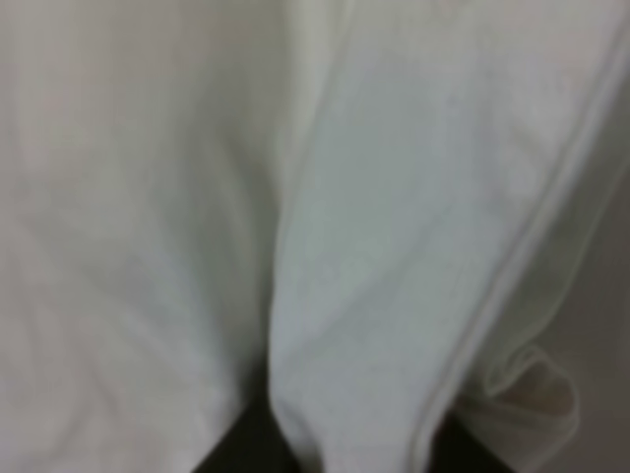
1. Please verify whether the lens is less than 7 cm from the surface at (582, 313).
nope
